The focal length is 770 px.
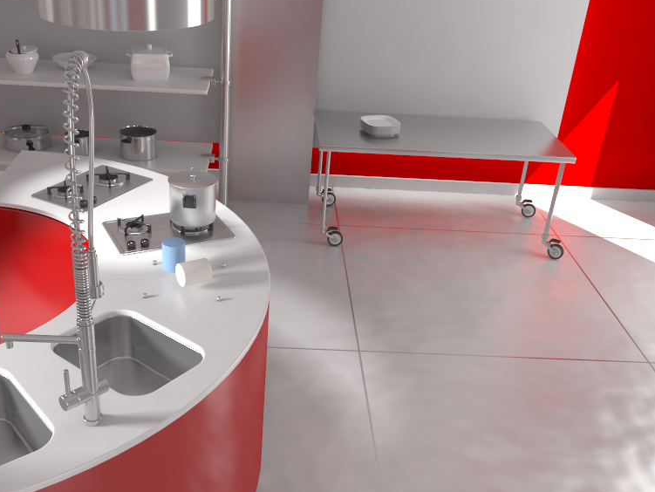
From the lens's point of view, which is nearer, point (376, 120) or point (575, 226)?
point (376, 120)

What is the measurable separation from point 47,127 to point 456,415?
10.7ft

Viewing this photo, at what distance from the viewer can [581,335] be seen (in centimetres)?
424

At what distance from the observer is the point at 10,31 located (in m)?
4.96

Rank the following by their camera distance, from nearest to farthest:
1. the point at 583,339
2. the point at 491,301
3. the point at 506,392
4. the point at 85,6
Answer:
the point at 85,6
the point at 506,392
the point at 583,339
the point at 491,301

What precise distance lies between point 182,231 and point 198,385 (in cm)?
96

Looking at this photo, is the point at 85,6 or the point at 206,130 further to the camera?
the point at 206,130

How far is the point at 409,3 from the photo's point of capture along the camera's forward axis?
16.5ft

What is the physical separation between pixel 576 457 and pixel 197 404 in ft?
6.38

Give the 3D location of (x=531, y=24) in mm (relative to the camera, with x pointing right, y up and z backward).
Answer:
(1315, 1427, -5155)

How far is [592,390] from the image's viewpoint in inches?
149

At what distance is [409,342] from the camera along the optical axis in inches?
159

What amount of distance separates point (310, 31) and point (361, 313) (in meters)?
1.92

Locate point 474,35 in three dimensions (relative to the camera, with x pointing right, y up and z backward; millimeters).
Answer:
(949, 1367, -5160)

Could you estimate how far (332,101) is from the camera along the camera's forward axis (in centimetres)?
530

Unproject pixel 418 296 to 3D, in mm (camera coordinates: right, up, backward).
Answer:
(521, -290, -4484)

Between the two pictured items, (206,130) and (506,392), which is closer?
(506,392)

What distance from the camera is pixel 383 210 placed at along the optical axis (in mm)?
5546

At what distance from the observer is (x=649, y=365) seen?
13.2 feet

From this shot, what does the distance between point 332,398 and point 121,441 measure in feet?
5.76

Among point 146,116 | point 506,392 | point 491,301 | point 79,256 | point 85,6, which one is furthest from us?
point 146,116

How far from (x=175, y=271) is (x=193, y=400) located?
2.08 feet

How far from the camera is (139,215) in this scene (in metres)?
3.10
